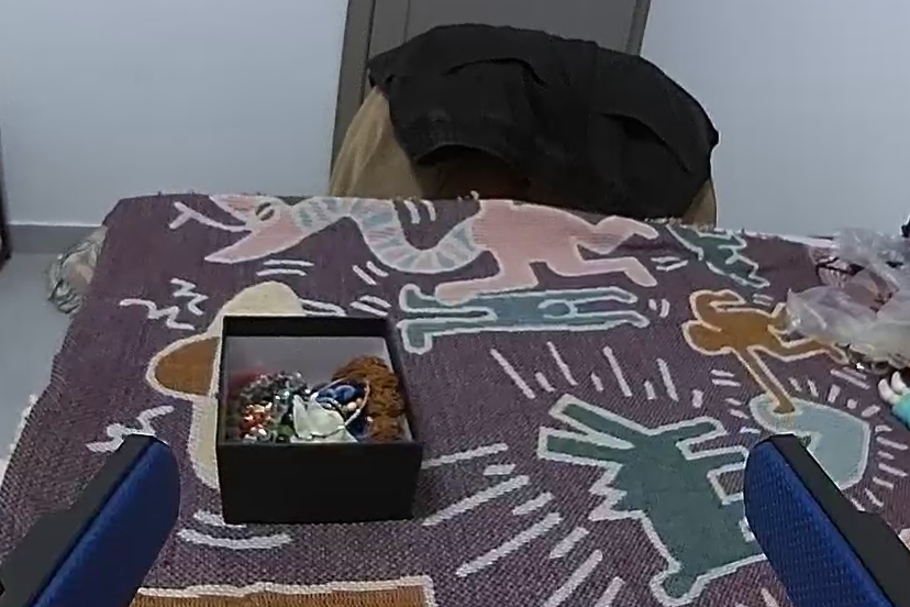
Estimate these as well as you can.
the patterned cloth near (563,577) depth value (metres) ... 0.327
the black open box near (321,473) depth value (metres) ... 0.319
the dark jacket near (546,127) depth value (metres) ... 0.890
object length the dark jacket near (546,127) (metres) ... 0.485
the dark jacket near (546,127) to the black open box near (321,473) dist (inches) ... 25.9
